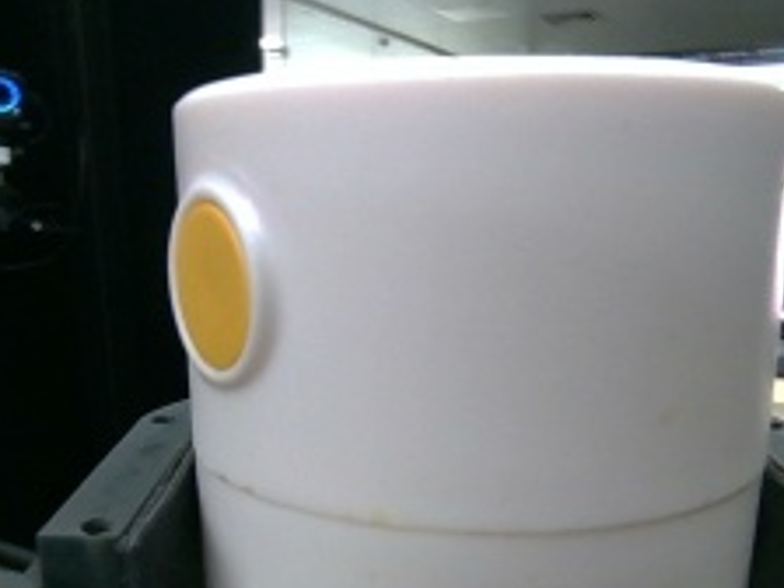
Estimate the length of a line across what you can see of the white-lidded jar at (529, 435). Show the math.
True size: about 5.4 cm
Endpoints: (194, 435), (768, 435)
Apparent size = 768 - 194 = 574 px
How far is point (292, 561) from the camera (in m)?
0.066
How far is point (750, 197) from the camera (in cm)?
5.9
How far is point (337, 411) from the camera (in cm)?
6.0
